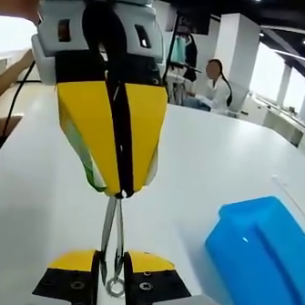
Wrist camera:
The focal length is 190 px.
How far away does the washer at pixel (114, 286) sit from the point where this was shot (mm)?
around 131 mm

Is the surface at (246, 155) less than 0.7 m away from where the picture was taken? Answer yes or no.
yes

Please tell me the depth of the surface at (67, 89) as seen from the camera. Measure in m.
around 0.073 m

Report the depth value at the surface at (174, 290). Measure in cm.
around 6.5 cm

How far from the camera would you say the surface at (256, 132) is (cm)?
around 76.7 cm

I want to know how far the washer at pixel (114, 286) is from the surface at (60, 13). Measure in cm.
around 20.6 cm

